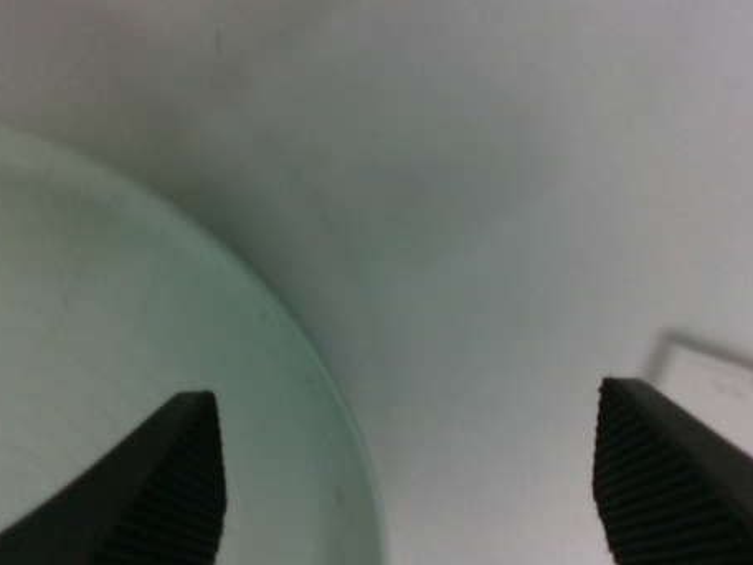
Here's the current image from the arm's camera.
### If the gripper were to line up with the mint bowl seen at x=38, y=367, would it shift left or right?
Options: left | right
left

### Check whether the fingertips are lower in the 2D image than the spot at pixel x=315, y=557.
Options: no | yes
no

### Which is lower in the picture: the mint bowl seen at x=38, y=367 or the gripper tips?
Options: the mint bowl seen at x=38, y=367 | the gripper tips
the gripper tips

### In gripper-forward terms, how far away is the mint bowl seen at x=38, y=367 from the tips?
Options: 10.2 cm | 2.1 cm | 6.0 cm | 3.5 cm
6.0 cm

